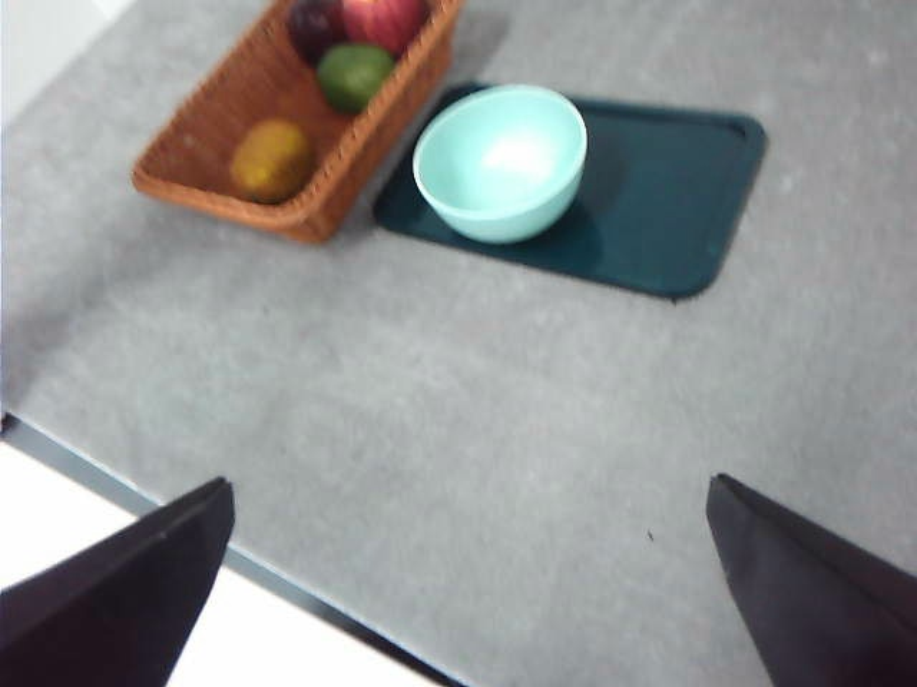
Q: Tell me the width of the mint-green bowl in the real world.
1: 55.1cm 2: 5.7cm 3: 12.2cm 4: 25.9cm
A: 3: 12.2cm
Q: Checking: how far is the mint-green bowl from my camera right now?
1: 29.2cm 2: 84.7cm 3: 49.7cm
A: 3: 49.7cm
